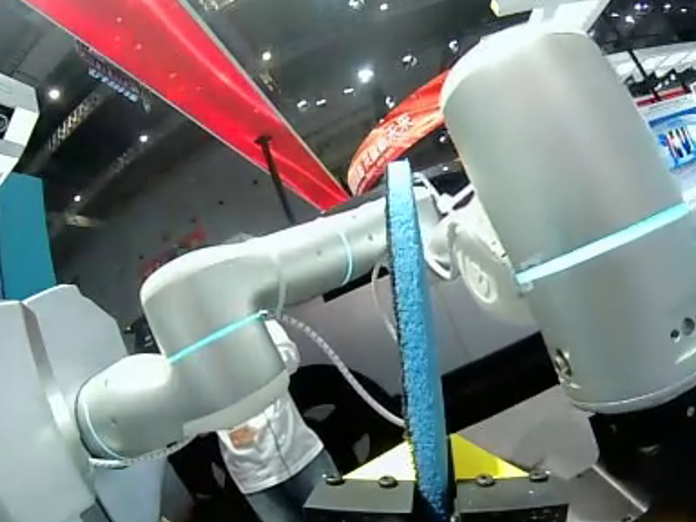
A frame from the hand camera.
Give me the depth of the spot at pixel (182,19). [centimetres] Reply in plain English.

Looking through the camera, the spot at pixel (182,19) is about 431.4 cm away.

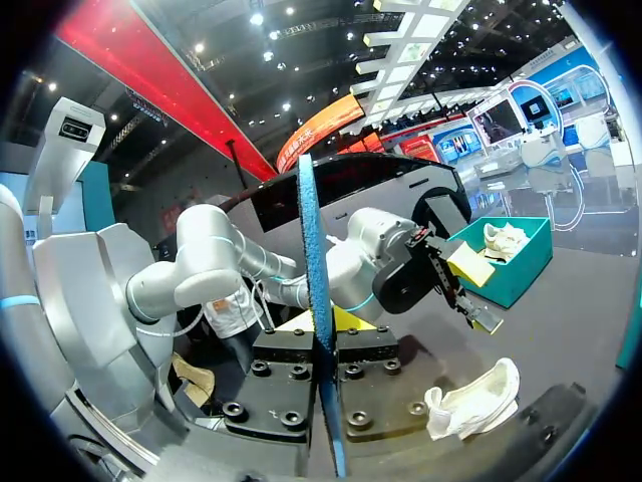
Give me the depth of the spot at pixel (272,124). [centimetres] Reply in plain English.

Looking through the camera, the spot at pixel (272,124) is about 636.1 cm away.

